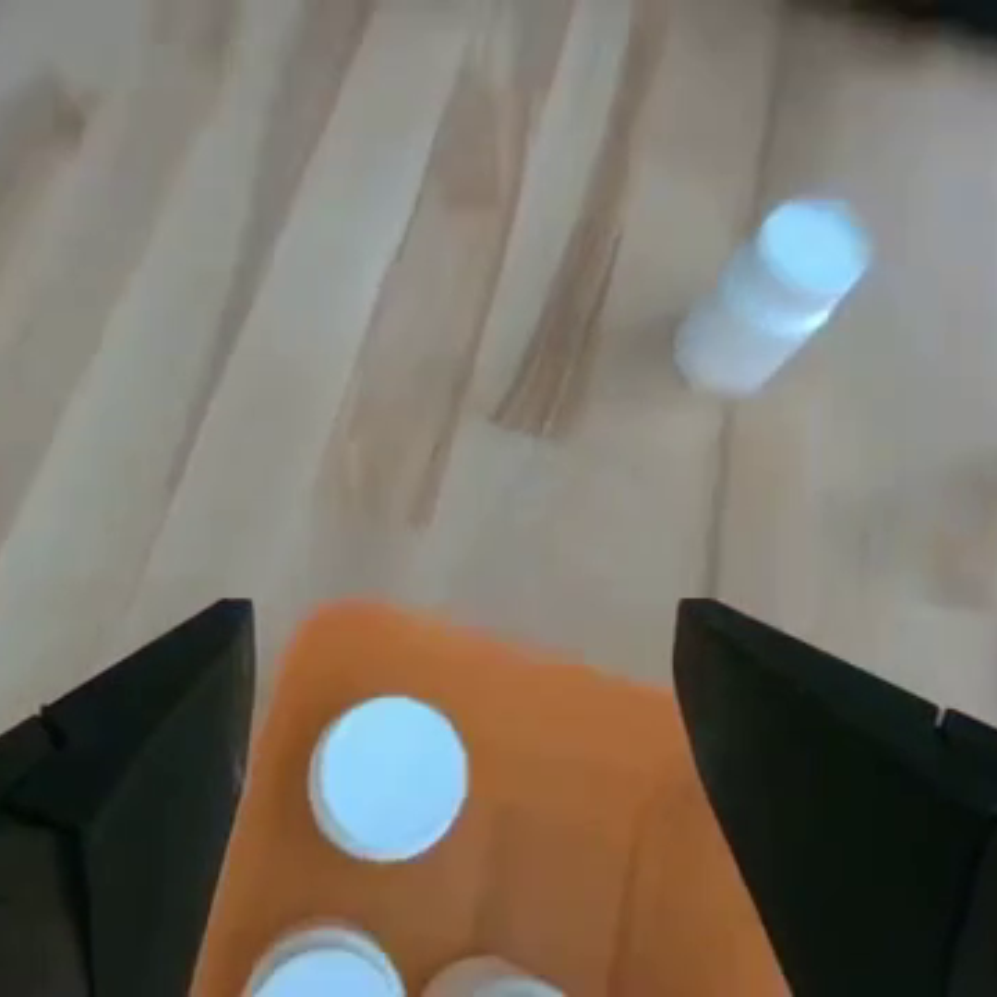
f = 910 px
wrist frame vert delta from the tool axis to the bottle at pixel column 798, row 267 (cm): up: 2.3
the bottle at pixel column 798, row 267 observed depth (cm): 29.0
L/R of the bottle at pixel column 798, row 267 w.r.t. gripper: right
